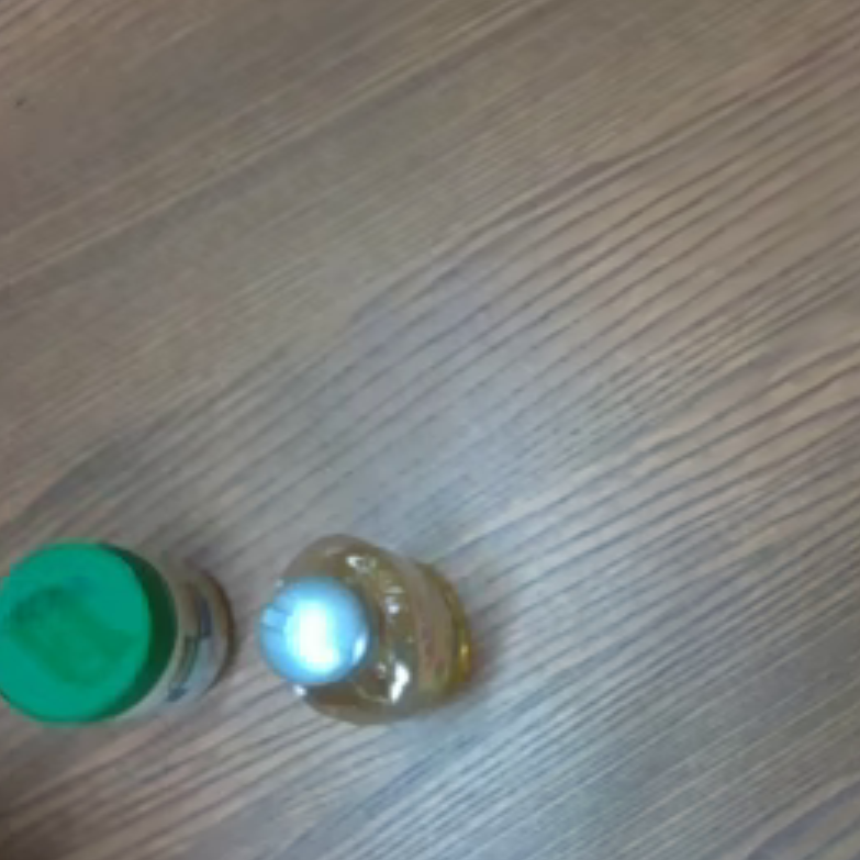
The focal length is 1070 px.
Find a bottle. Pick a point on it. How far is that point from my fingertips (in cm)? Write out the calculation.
Where the fingertips would meet: pixel (525, 820), depth ≈ 9.5 cm
Bottle: pixel (364, 640), depth ≈ 36.6 cm
Ahead = object depth − fingertip depth = 36.6 − 9.5 = 27.1 cm
Right of the fingertips ≈ -5.6 cm
Down from the fingertips ≈ 3.8 cm
Straight-line distance = √(ahead² + right² + down²) = √(27.1² + (-5.6)² + 3.8²) = 27.9 cm
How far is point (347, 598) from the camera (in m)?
0.368
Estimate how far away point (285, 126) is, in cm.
51.3
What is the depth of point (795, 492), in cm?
45.7
